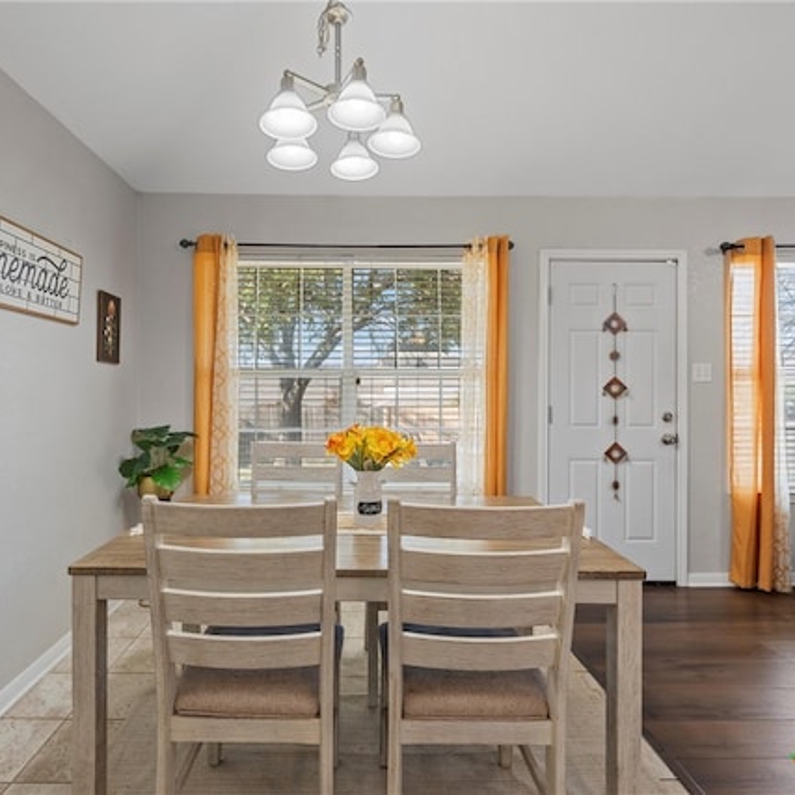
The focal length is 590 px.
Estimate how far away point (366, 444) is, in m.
1.981
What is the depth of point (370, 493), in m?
2.059
